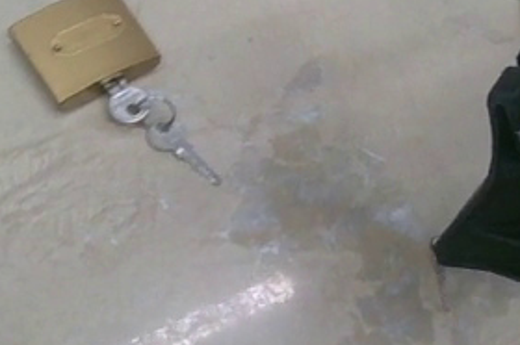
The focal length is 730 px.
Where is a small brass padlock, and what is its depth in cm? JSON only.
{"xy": [84, 43], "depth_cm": 34.5}
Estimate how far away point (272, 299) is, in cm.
35.1
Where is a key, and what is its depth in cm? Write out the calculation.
Pixel: (166, 138)
Endpoints: (152, 122), (214, 184)
Size in the image = √((214 − 152)² + (184 − 122)²) = 88 px
True size ≈ 4.3 cm
Distance from the camera = focal length × true size / size in the image = 730 × 4.3 / 88 = 35.7 cm
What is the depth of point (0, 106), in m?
0.340
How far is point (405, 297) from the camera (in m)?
0.371
